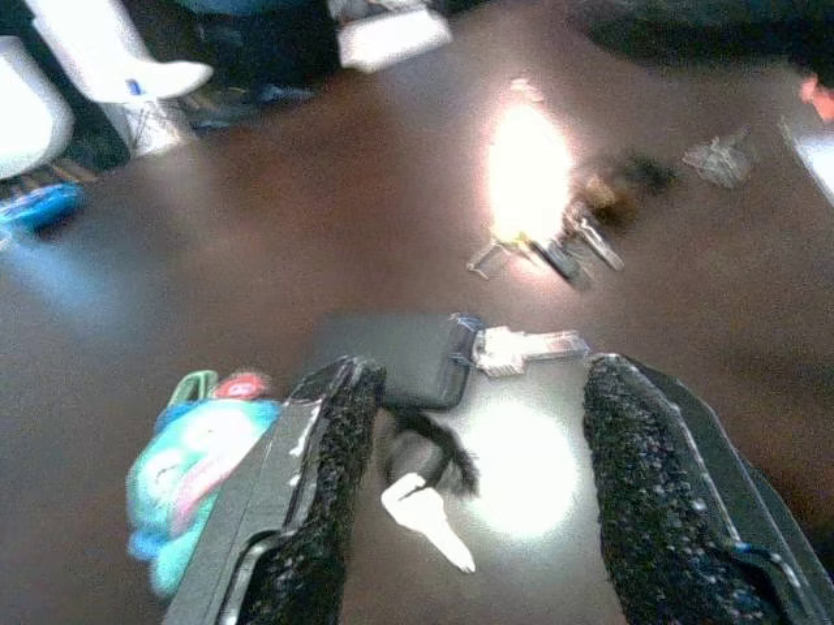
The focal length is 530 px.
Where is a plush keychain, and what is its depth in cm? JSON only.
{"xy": [213, 422], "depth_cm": 21.8}
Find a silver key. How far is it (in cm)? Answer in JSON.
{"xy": [412, 504], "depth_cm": 22.2}
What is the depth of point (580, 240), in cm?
31.0
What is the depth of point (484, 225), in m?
0.345
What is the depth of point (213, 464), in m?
0.203
